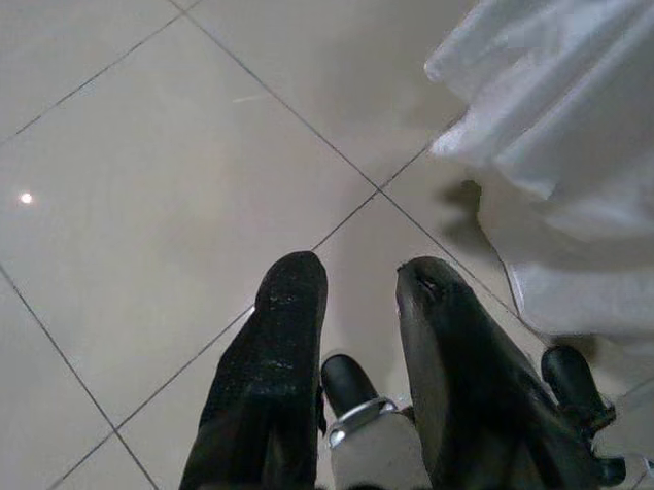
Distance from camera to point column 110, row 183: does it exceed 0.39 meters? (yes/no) yes
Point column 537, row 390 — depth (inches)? 2.4 inches
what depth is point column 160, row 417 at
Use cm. 63.5 centimeters
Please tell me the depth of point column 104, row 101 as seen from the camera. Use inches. 31.4 inches
